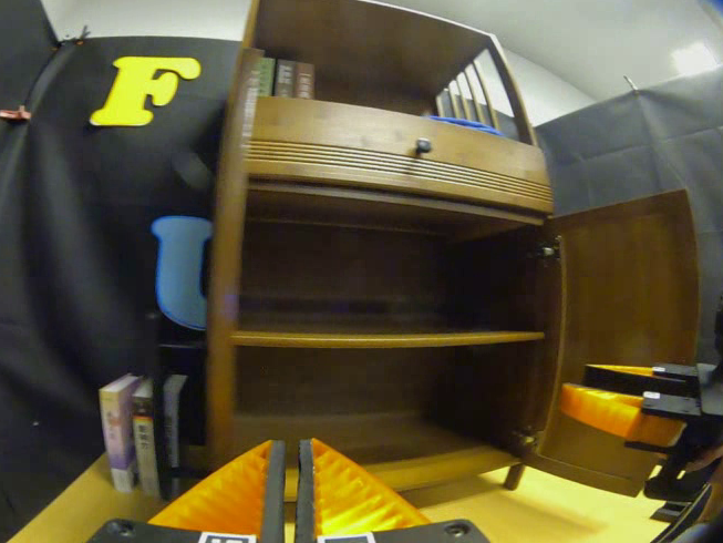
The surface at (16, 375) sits 53.1 cm from the camera.
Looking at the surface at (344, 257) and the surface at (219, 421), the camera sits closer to the surface at (219, 421).
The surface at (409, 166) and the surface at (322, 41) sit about 54.3 cm from each other.
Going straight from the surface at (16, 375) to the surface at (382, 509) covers 99.9 cm.
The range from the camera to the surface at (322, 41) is 71.7 cm.
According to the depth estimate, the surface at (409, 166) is 50.7 cm from the camera.
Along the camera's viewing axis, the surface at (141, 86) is 75.2 cm out.
